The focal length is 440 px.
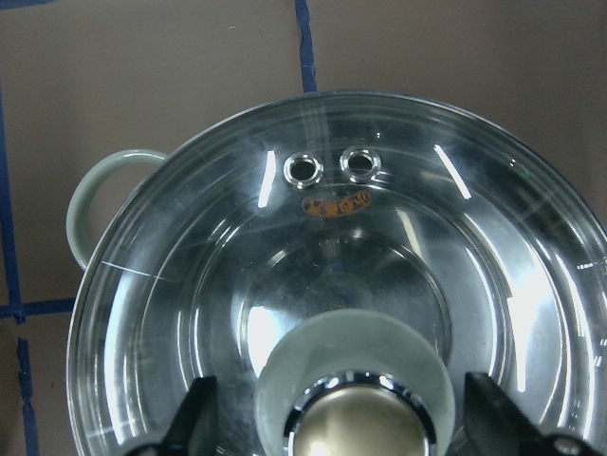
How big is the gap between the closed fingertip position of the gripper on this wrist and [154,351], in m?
0.10

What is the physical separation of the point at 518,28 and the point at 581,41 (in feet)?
0.15

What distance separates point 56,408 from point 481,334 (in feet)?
1.02

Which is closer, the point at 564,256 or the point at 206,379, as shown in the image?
the point at 206,379

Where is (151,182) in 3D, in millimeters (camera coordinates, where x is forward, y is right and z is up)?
(191, -67, 20)

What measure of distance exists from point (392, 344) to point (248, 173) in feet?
0.34

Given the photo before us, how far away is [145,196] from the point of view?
192 millimetres

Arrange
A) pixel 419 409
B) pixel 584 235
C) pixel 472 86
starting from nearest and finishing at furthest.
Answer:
pixel 419 409
pixel 584 235
pixel 472 86

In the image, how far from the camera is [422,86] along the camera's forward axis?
0.32 meters

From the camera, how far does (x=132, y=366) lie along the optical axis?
20.5cm

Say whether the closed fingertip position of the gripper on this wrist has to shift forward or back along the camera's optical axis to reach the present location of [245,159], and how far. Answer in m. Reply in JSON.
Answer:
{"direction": "forward", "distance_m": 0.041}

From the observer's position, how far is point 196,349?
24.5cm

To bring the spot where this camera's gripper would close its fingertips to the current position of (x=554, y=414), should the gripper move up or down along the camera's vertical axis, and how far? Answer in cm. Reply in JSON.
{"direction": "down", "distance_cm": 3.0}

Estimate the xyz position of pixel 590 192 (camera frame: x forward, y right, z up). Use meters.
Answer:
(0.315, 0.204, 0.026)

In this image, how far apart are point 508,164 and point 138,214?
162 millimetres

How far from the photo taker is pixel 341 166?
21.5cm

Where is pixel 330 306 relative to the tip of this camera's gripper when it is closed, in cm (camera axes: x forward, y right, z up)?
(11.3, 0.4, 0.9)

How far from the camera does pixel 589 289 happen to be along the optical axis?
0.19 m

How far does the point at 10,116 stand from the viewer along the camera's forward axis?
340mm

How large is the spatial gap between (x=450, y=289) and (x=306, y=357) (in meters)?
0.14

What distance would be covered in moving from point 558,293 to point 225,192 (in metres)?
0.16

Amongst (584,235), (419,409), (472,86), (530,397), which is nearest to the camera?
(419,409)

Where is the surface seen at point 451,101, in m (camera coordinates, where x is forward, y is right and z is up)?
(0.322, 0.107, 0.092)

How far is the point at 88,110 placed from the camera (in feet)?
1.10

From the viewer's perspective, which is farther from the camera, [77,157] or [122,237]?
[77,157]

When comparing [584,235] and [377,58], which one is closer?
[584,235]

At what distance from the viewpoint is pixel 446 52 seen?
1.057ft
